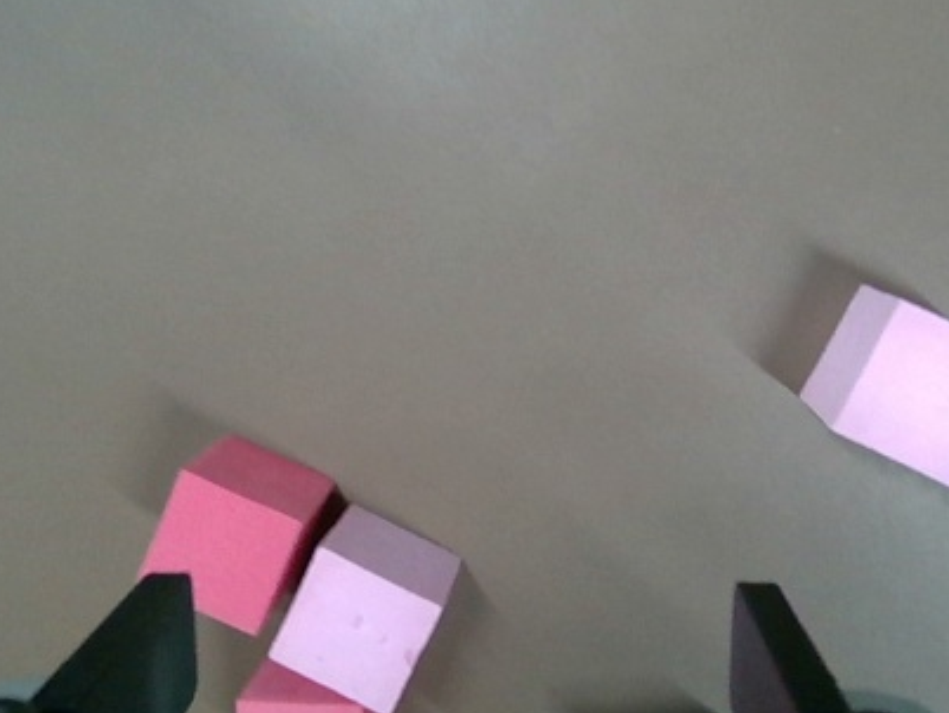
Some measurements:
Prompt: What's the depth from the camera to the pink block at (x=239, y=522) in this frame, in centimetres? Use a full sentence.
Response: In camera coordinates, the pink block at (x=239, y=522) has a depth of 41.0 centimeters.

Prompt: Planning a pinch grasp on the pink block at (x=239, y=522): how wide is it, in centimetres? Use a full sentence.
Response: A gripper closing on the pink block at (x=239, y=522) needs an opening of about 6.5 centimeters.

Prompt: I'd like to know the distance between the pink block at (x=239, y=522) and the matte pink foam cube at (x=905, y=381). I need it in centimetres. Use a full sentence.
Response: The distance from the pink block at (x=239, y=522) to the matte pink foam cube at (x=905, y=381) is 29.7 centimeters.

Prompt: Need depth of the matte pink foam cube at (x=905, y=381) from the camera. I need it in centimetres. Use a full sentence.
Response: Seen from the camera, the matte pink foam cube at (x=905, y=381) lies at a depth of 38.5 centimeters.

